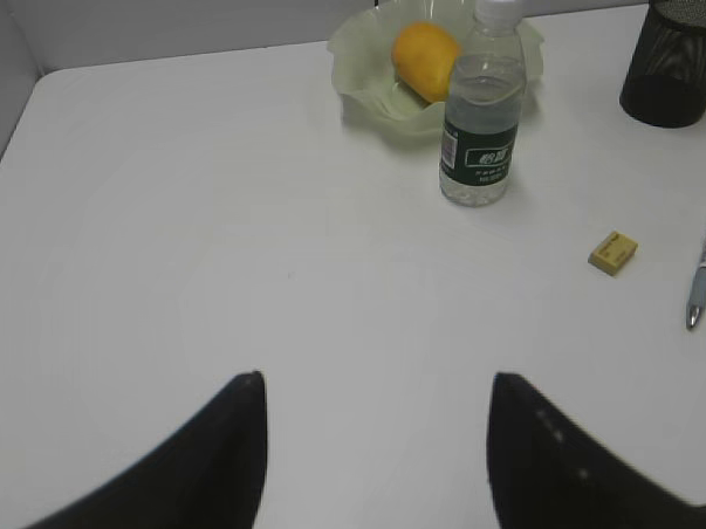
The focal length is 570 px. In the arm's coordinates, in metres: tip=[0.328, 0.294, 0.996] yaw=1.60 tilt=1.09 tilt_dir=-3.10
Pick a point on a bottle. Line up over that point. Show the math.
Bottle: at (482, 117)
Spot straight below the gripper: below the image
Error right in the image ≈ 0.080 m
Error up in the image ≈ 0.310 m
Image right, in the arm's axes = (cos(yaw), sin(yaw)) = (cos(1.60), sin(1.60)) = (-0.029, 1.000)
Image up, in the arm's axes = (-sin(yaw), cos(yaw)) = (-1.000, -0.029)
Move = error right × image right + error up × image up = 0.080 × (-0.029, 1.000) + 0.310 × (-1.000, -0.029) = (-0.312, 0.071) m
New position = tip + move = (0.328, 0.294) + (-0.312, 0.071) = (0.016, 0.365) m
Length of the move = √((-0.312)² + 0.071²) = 0.320 m
Lined up to begin with (within 0.02 m)? 0.320 ≥ 0.02, so no
